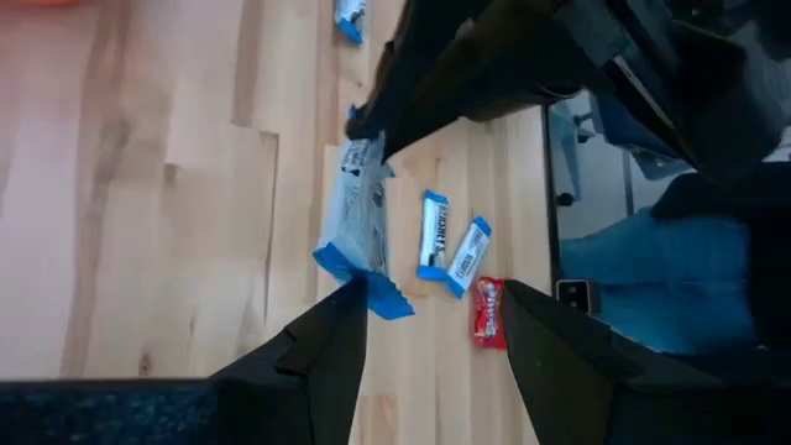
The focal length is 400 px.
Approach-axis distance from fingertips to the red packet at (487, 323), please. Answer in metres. 0.279 m
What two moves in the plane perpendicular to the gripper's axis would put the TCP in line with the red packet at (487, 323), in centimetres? 8.6 cm right, then 19.4 cm down
